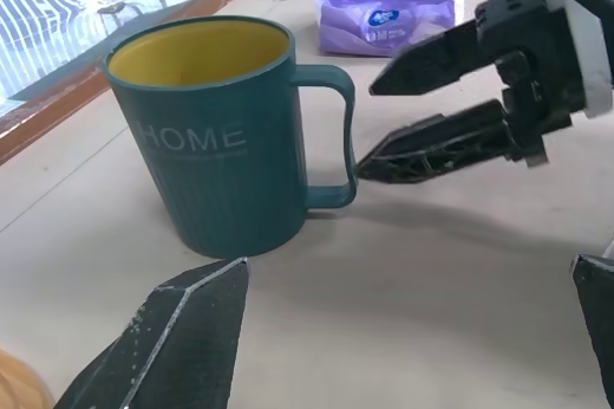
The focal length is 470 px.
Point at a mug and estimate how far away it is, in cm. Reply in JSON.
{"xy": [206, 88], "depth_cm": 17.2}
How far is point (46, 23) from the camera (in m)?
0.423
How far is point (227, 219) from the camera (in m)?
0.216
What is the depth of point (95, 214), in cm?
25.0
